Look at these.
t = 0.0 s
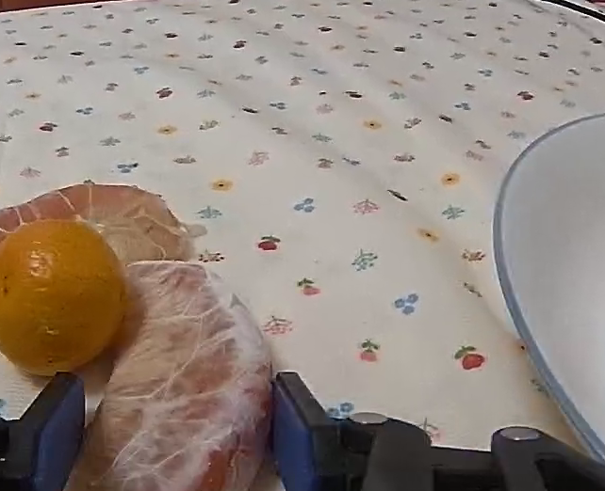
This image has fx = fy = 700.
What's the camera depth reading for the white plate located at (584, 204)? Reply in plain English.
Relative to the camera, the white plate located at (584, 204) sits at a depth of 208 mm.

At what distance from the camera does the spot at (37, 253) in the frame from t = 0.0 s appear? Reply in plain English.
The picture puts the spot at (37, 253) in the frame from t = 0.0 s at a depth of 163 mm.

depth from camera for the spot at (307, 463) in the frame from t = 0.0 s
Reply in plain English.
Relative to the camera, the spot at (307, 463) in the frame from t = 0.0 s sits at a depth of 104 mm.

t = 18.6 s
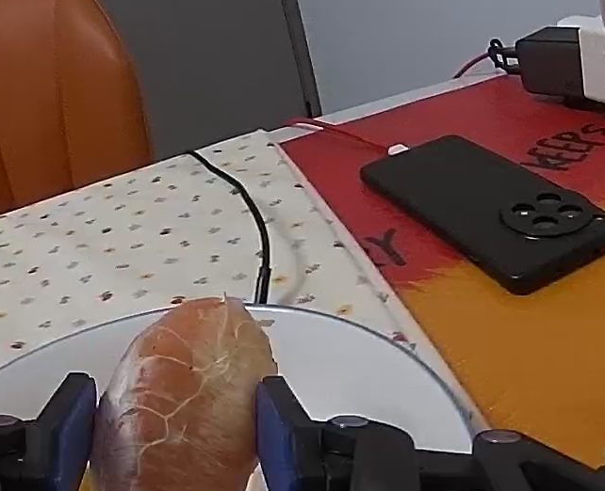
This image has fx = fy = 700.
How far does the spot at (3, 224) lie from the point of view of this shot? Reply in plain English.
From where the picture was taken, the spot at (3, 224) is about 494 mm away.

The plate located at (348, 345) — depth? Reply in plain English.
The depth of the plate located at (348, 345) is 239 mm.

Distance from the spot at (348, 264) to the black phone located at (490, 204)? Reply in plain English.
The real-world distance between the black phone located at (490, 204) and the spot at (348, 264) is approximately 84 mm.

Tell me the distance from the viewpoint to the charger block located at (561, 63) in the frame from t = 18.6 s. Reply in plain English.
The estimated depth of the charger block located at (561, 63) in the frame from t = 18.6 s from the camera is 450 mm.

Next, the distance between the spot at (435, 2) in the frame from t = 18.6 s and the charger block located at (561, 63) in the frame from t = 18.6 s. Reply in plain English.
The 3D distance between the spot at (435, 2) in the frame from t = 18.6 s and the charger block located at (561, 63) in the frame from t = 18.6 s comes to 769 mm.

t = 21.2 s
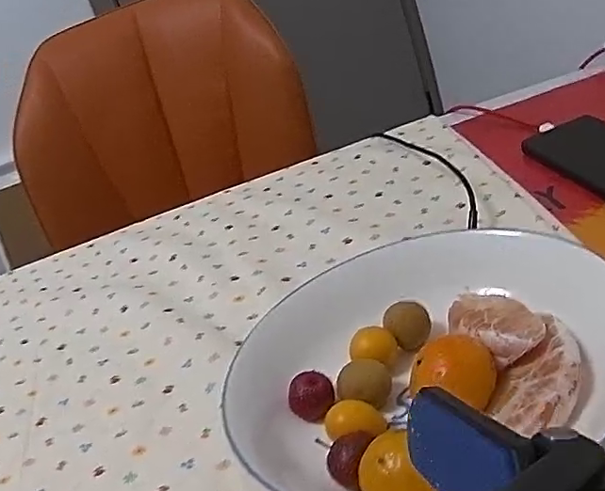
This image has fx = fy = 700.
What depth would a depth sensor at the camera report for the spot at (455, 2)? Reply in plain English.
The spot at (455, 2) is at a depth of 1681 mm.

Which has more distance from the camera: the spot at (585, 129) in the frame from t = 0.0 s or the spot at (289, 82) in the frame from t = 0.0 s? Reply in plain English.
Between the spot at (289, 82) in the frame from t = 0.0 s and the spot at (585, 129) in the frame from t = 0.0 s, the one lying at greater depth is the spot at (289, 82) in the frame from t = 0.0 s.

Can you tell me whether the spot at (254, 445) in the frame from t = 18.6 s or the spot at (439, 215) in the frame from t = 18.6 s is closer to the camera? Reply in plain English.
Between the spot at (254, 445) in the frame from t = 18.6 s and the spot at (439, 215) in the frame from t = 18.6 s, the one closer to the camera is the spot at (254, 445) in the frame from t = 18.6 s.

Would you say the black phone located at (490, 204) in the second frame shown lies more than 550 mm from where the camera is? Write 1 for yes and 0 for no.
0

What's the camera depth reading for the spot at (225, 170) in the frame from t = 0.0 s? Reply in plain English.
The spot at (225, 170) in the frame from t = 0.0 s appears at a camera distance of 261 mm.

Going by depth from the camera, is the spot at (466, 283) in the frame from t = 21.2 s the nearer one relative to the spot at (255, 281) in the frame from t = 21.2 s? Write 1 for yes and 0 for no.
1

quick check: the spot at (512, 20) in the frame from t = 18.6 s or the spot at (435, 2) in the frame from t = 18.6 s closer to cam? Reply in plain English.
From the camera's viewpoint, the closer of the spot at (512, 20) in the frame from t = 18.6 s and the spot at (435, 2) in the frame from t = 18.6 s is the spot at (512, 20) in the frame from t = 18.6 s.

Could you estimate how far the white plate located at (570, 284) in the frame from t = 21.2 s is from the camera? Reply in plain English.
The camera sees the white plate located at (570, 284) in the frame from t = 21.2 s at a depth of 344 mm.

